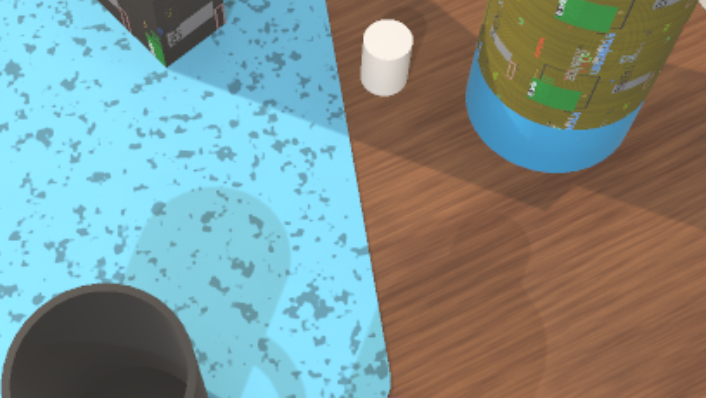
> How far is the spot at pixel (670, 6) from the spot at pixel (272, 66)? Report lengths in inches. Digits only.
7.8
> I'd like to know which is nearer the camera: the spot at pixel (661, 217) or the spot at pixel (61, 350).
spot at pixel (61, 350)
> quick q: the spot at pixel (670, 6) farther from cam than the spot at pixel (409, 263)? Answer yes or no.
no
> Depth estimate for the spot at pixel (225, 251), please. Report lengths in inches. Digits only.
18.6
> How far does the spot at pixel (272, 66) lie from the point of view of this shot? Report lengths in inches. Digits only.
20.3
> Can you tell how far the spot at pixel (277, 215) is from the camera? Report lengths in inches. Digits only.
19.0
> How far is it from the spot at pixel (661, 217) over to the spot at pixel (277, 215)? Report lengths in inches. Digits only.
6.7
